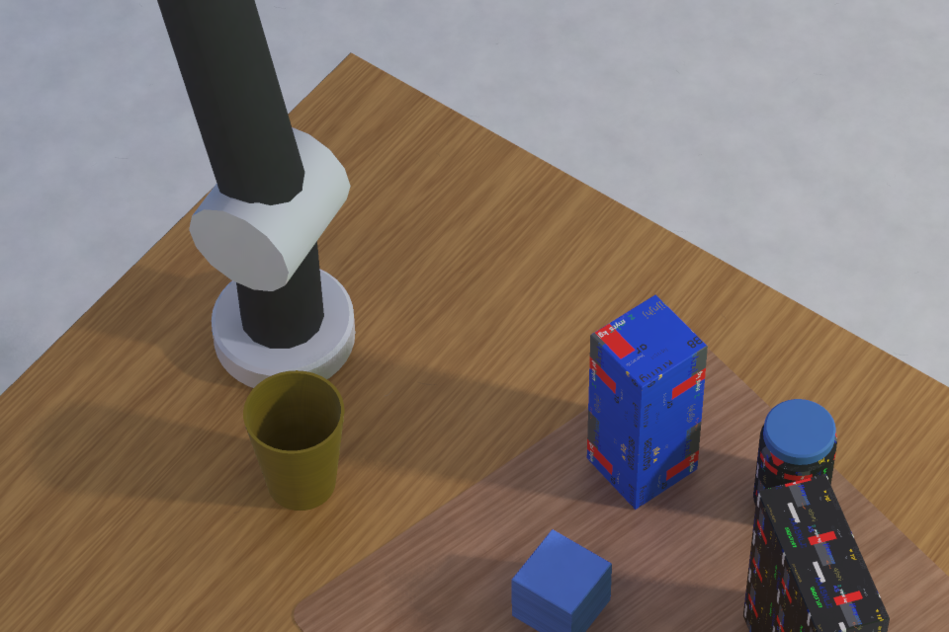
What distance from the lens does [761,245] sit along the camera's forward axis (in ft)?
12.149

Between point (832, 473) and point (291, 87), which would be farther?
point (291, 87)

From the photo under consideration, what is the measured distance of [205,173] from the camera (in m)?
3.787

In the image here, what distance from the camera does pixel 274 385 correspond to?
2640 mm

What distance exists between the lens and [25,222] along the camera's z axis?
3.742 m

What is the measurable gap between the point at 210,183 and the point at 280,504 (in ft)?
3.795

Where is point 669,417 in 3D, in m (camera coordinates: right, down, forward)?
(0.172, 0.089, 2.592)

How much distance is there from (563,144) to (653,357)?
1295 millimetres

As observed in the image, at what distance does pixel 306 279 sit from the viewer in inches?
105.76

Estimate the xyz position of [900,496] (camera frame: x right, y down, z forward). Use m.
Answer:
(0.389, 0.165, 2.683)

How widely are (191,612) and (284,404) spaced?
0.206 meters

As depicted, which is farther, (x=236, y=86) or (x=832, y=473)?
(x=832, y=473)

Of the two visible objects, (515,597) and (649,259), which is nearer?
(515,597)

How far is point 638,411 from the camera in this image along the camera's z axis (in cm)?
255.3

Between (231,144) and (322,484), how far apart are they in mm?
334

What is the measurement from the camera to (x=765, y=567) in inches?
97.67

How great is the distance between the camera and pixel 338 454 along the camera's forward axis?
104.28 inches
